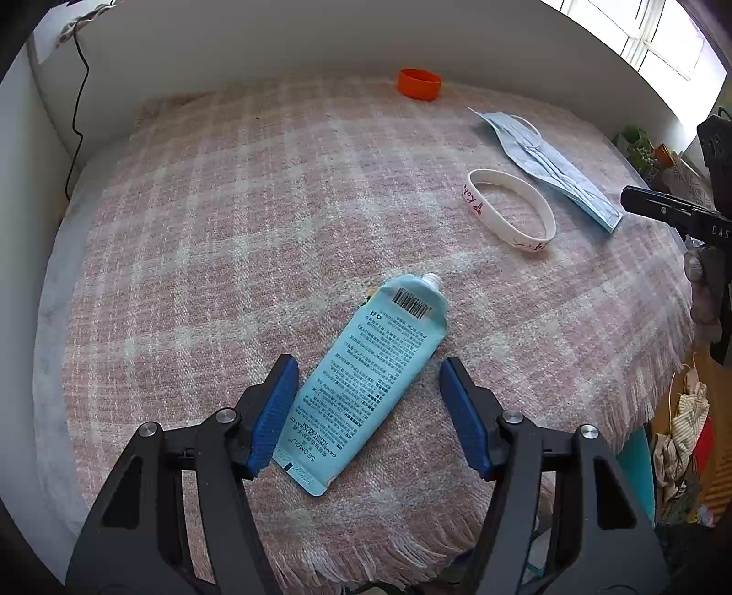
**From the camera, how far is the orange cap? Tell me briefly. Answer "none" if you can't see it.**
Approximately 21.5 centimeters.

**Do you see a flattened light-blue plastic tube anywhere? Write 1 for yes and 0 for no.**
1

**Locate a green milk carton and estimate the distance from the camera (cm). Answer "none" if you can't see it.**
none

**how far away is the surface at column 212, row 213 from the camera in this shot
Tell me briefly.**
Roughly 15.6 centimeters.

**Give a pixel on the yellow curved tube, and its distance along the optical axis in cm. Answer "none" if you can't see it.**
none

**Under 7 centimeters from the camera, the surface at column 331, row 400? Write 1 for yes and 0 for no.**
0

